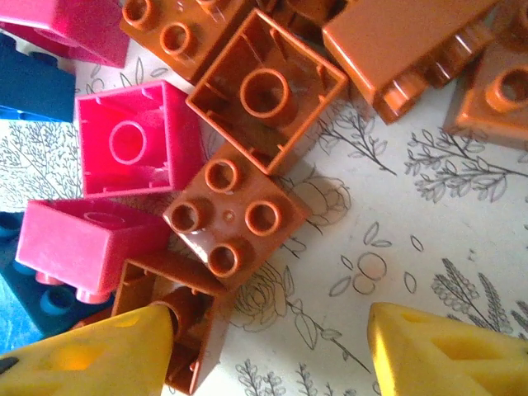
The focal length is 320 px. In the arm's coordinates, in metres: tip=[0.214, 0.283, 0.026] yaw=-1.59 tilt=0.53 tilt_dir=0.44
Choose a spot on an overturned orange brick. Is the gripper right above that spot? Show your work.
Overturned orange brick: pixel (186, 280)
Going straight down, the gripper lands at: (280, 305)
Gap right in the image: about -0.022 m
Gap up in the image: about 0.013 m
Image right, in the arm's axes = (cos(yaw), sin(yaw)) = (cos(-1.59), sin(-1.59)) = (-0.019, -1.000)
Image up, in the arm's axes = (-sin(yaw), cos(yaw)) = (1.000, -0.019)
Move = gap right * image right + gap up * image up = -0.022 * (-0.019, -1.000) + 0.013 * (1.000, -0.019) = (0.013, 0.022) m
Target = tip + move = (0.214, 0.283) + (0.013, 0.022) = (0.227, 0.305) m
Distance to move = sqrt(0.013^2 + 0.022^2) = 0.026 m
Lined up (within 0.02 m)? 0.026 >= 0.02, so no
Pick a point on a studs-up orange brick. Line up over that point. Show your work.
Studs-up orange brick: pixel (235, 216)
Going straight down, the gripper lands at: (280, 305)
Gap right in the image: about -0.008 m
Gap up in the image: about 0.031 m
Image right, in the arm's axes = (cos(yaw), sin(yaw)) = (cos(-1.59), sin(-1.59)) = (-0.019, -1.000)
Image up, in the arm's axes = (-sin(yaw), cos(yaw)) = (1.000, -0.019)
Move = gap right * image right + gap up * image up = -0.008 * (-0.019, -1.000) + 0.031 * (1.000, -0.019) = (0.031, 0.007) m
Target = tip + move = (0.214, 0.283) + (0.031, 0.007) = (0.245, 0.290) m
Distance to move = sqrt(0.031^2 + 0.007^2) = 0.032 m
Lined up already (within 0.02 m)? 0.032 >= 0.02, so no
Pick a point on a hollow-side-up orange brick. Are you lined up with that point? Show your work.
Hollow-side-up orange brick: pixel (266, 91)
Going straight down, the gripper lands at: (280, 305)
Gap right in the image: about 0.001 m
Gap up in the image: about 0.066 m
Image right, in the arm's axes = (cos(yaw), sin(yaw)) = (cos(-1.59), sin(-1.59)) = (-0.019, -1.000)
Image up, in the arm's axes = (-sin(yaw), cos(yaw)) = (1.000, -0.019)
Move = gap right * image right + gap up * image up = 0.001 * (-0.019, -1.000) + 0.066 * (1.000, -0.019) = (0.066, -0.002) m
Target = tip + move = (0.214, 0.283) + (0.066, -0.002) = (0.280, 0.281) m
Distance to move = sqrt(0.066^2 + (-0.002)^2) = 0.066 m
Lined up (within 0.02 m)? 0.066 >= 0.02, so no
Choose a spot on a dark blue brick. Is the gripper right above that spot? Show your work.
Dark blue brick: pixel (34, 82)
Going straight down, the gripper lands at: (280, 305)
Gap right in the image: about -0.082 m
Gap up in the image: about 0.077 m
Image right, in the arm's axes = (cos(yaw), sin(yaw)) = (cos(-1.59), sin(-1.59)) = (-0.019, -1.000)
Image up, in the arm's axes = (-sin(yaw), cos(yaw)) = (1.000, -0.019)
Move = gap right * image right + gap up * image up = -0.082 * (-0.019, -1.000) + 0.077 * (1.000, -0.019) = (0.079, 0.081) m
Target = tip + move = (0.214, 0.283) + (0.079, 0.081) = (0.293, 0.364) m
Distance to move = sqrt(0.079^2 + 0.081^2) = 0.113 m
Lined up (within 0.02 m)? 0.113 >= 0.02, so no
